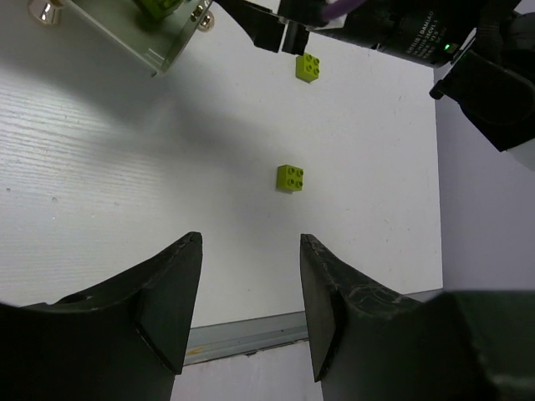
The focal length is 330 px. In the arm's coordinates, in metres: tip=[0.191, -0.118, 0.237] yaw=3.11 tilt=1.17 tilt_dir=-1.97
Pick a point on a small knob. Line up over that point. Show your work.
Small knob: at (42, 14)
Where the gripper would land: (109, 245)
Offset right in the picture: about -0.075 m
Offset up in the picture: about 0.209 m
Picture right, in the arm's axes = (cos(yaw), sin(yaw)) = (cos(3.11), sin(3.11)) = (-1.000, 0.032)
Picture up, in the arm's axes = (-sin(yaw), cos(yaw)) = (-0.032, -1.000)
Move = offset right * picture right + offset up * picture up = -0.075 * (-1.000, 0.032) + 0.209 * (-0.032, -1.000) = (0.068, -0.211) m
Goal = tip + move = (0.191, -0.118) + (0.068, -0.211) = (0.259, -0.329) m
Distance to move = sqrt(0.068^2 + (-0.211)^2) = 0.222 m
Lined up already (within 0.02 m)? 0.222 >= 0.02, so no
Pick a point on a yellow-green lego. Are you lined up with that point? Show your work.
Yellow-green lego: at (288, 175)
Where the gripper would land: (109, 245)
Offset right in the picture: about 0.219 m
Offset up in the picture: about 0.099 m
Picture right, in the arm's axes = (cos(yaw), sin(yaw)) = (cos(3.11), sin(3.11)) = (-1.000, 0.032)
Picture up, in the arm's axes = (-sin(yaw), cos(yaw)) = (-0.032, -1.000)
Move = offset right * picture right + offset up * picture up = 0.219 * (-1.000, 0.032) + 0.099 * (-0.032, -1.000) = (-0.222, -0.092) m
Goal = tip + move = (0.191, -0.118) + (-0.222, -0.092) = (-0.031, -0.210) m
Distance to move = sqrt((-0.222)^2 + (-0.092)^2) = 0.240 m
Lined up (within 0.02 m)? 0.240 >= 0.02, so no
